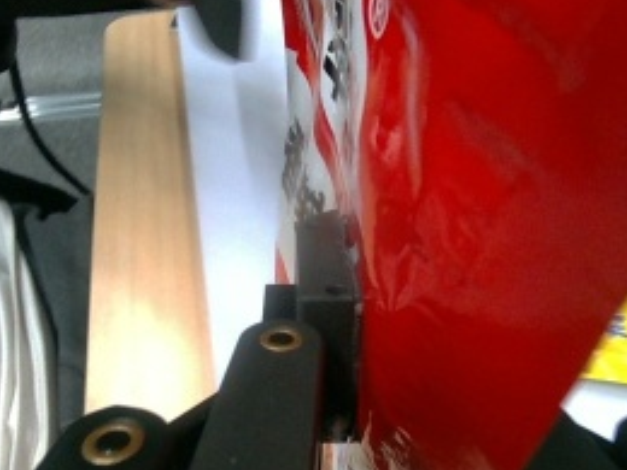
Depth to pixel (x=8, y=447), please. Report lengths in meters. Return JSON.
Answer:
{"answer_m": 0.27}
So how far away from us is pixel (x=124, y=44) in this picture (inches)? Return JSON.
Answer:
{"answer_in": 19}
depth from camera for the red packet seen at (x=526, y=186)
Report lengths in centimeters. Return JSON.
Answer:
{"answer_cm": 5}
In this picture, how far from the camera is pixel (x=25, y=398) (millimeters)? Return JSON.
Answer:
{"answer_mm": 286}
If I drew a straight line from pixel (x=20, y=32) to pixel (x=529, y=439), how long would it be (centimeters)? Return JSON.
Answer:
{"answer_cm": 188}
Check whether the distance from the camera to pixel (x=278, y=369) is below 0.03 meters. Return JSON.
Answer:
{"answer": false}
